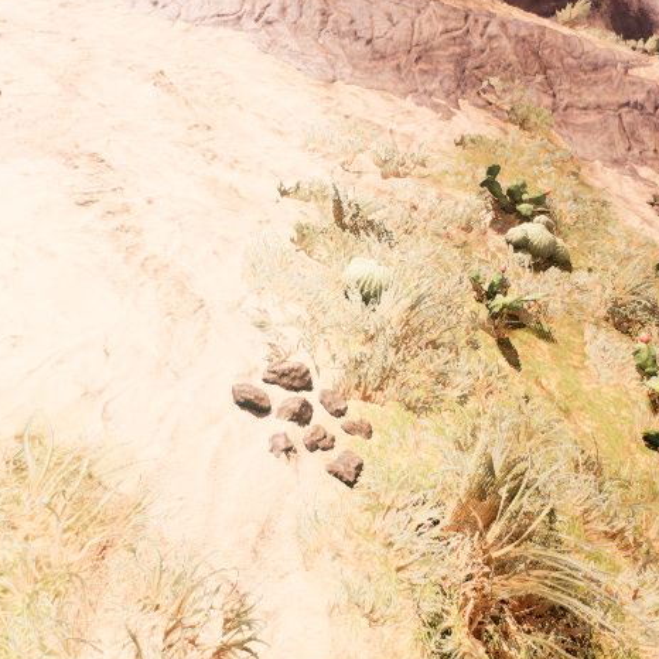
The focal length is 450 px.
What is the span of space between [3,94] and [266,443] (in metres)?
3.59

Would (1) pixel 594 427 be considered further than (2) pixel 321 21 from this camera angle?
No

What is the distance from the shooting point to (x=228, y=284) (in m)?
2.47

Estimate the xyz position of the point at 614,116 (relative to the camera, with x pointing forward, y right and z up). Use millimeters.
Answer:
(5844, 3966, 2969)

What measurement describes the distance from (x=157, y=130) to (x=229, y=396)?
9.15 ft

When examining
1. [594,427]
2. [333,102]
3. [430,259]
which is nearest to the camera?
[594,427]

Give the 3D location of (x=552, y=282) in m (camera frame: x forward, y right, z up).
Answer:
(3.29, 1.67, 0.37)

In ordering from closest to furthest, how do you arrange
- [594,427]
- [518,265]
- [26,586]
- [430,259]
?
[26,586]
[594,427]
[430,259]
[518,265]

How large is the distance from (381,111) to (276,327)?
4.24 metres

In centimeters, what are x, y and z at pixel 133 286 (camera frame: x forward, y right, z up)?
(227, -96, 22)

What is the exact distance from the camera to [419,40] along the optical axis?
19.0ft

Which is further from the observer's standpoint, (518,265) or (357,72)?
(357,72)

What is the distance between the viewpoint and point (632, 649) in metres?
1.53

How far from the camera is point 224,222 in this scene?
9.71 feet

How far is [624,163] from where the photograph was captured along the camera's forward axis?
18.4ft

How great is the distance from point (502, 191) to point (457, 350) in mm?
2702

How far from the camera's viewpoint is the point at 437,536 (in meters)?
1.66

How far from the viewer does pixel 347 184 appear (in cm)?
324

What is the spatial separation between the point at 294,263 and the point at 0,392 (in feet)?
5.24

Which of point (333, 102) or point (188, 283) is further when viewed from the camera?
point (333, 102)

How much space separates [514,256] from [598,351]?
1.15 meters

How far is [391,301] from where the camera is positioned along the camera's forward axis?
7.64 ft

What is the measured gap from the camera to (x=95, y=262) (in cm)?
234
